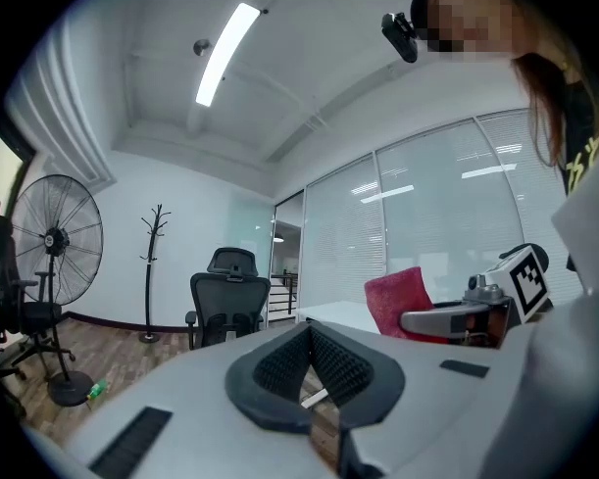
Input: closest to cam between the chair @ 229,303 and the spot at 196,148?
Output: The chair @ 229,303.
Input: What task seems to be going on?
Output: No clear task; the gripper looks empty
Input: What is the depth value of the spot at 378,221?
Output: Roughly 1.27 m.
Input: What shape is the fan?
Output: Round
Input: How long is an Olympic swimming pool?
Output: 50 metres
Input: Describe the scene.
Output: A wide-angle view shows an office with white walls, a wood-look floor and glass partitions. A black mesh office chair, a coat stand and a large fan stand around the room, with something red and a black-and-white square marker on the right. Dark gripper jaws are in the foreground, and part of a person is at the upper right.
